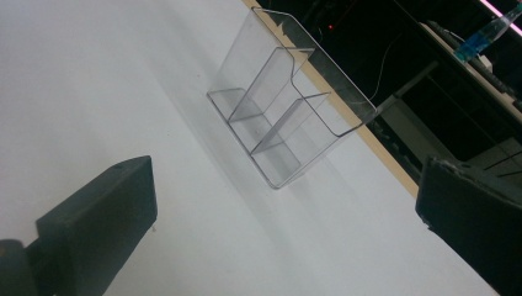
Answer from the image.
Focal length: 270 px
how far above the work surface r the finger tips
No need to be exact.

I'd estimate 11 cm.

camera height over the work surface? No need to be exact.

The camera is at 18 cm.

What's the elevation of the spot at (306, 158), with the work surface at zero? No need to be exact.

Its height is 5 cm.

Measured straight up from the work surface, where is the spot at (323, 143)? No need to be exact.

Its height is 7 cm.

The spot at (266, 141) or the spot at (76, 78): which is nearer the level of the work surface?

It's the spot at (76, 78).

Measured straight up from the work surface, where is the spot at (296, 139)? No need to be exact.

It's 6 cm up.

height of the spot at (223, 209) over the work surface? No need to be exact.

It's 0 cm up.

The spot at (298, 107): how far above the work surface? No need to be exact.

It's 8 cm up.

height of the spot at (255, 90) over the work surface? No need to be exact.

It's 5 cm up.

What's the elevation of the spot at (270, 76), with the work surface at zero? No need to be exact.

Its height is 7 cm.

